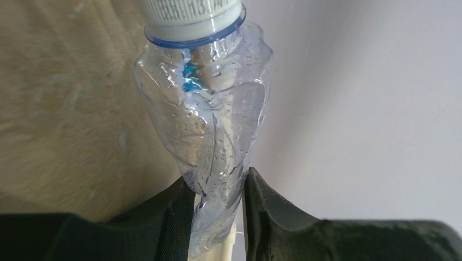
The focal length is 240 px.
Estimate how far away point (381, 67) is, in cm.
19.2
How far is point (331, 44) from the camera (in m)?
0.181
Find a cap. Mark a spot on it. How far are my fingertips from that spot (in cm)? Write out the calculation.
Where the fingertips would meet: pixel (222, 170), depth ≈ 14.8 cm
Cap: pixel (182, 20), depth ≈ 7.9 cm
Forward = object depth - fingertip depth = 7.9 - 14.8 = -6.9 cm
Right of the fingertips ≈ -1.0 cm
Down from the fingertips ≈ -6.2 cm
Straight-line distance = √(forward² + right² + down²) = √((-6.9)² + (-1.0)² + (-6.2)²) = 9.3 cm
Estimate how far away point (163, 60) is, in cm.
8.6
